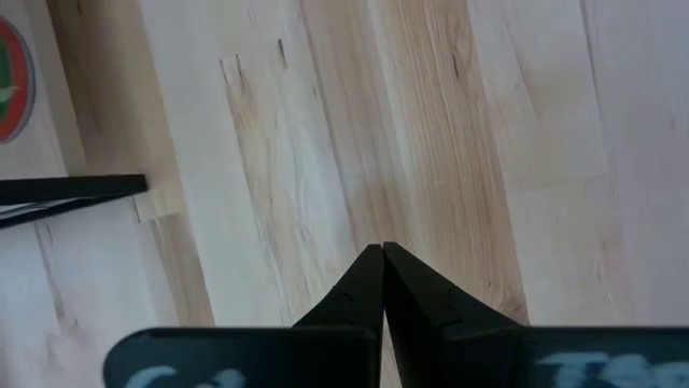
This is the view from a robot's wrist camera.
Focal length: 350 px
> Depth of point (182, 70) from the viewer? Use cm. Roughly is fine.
20 cm
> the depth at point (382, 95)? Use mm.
173 mm
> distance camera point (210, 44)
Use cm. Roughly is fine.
20 cm
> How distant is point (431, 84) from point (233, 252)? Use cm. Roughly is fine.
14 cm
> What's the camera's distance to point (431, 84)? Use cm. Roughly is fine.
17 cm
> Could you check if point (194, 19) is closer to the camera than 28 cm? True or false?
True
